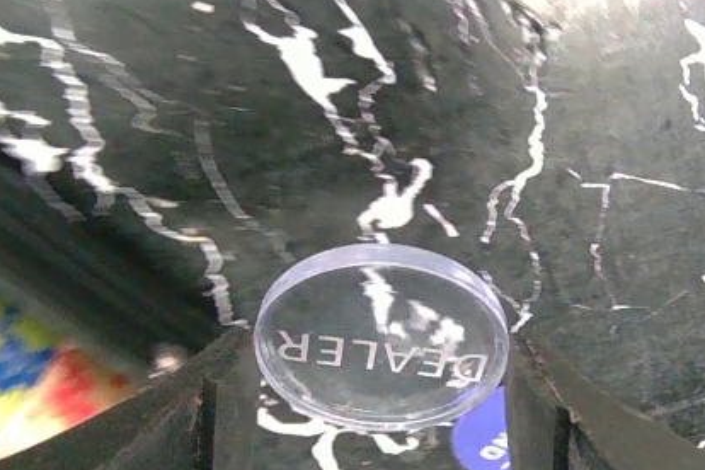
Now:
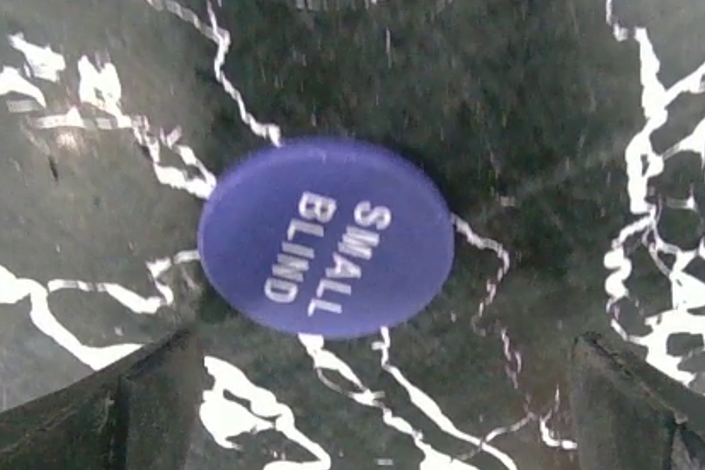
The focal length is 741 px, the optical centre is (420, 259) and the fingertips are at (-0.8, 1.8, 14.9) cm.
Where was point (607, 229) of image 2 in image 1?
[694, 439]
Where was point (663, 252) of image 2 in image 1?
out of view
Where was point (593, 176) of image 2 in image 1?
[697, 409]
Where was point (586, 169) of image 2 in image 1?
[694, 405]
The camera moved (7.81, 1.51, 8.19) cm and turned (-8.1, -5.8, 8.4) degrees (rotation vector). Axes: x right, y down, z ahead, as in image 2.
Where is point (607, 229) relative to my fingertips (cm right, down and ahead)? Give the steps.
Match in image 1: (694, 439)
Lens distortion: small
With the camera's turn undone = (694, 439) rotated by (8.1, 5.8, -8.4) degrees = (793, 289)
Disparity in x = 793 − 607 = 186 px
Pixels from centre = 793 − 420 = 373 px
Depth = (focal length × move right − pixels from centre × move ahead) / disparity = (741 × 7.81 − 373 × 8.19) / 186 = (5787.21 − 3054.87) / 186 = 2732.34 / 186 = 14.7 cm
Right of the camera = (x − centre x) × depth / focal length = (607 − 420) × 14.7 / 741 = 3.7 cm
Down from the camera = (y − centre y) × depth / focal length = (229 − 259) × 14.7 / 741 = -0.6 cm
Offset = (right, down, depth) − fingertips = (3.7, -0.6, 14.7) − (-0.8, 1.8, 14.9) = (4.5, -2.4, -0.2) cm
Between the fingers? no
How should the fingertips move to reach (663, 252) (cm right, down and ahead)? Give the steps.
Match in image 1: out of view, so can't triangulate
Depth by eye ≈ 14.9 cm
Right of the camera = (x − centre x) × depth / focal length = (663 − 420) × 14.9 / 741 = 4.9 cm
Down from the camera = (y − centre y) × depth / focal length = (252 − 259) × 14.9 / 741 = -0.1 cm
Offset = (right, down, depth) − fingertips = (4.9, -0.1, 14.9) − (-0.8, 1.8, 14.9) = (5.7, -1.9, 0.0) cm
Between the fingers? no
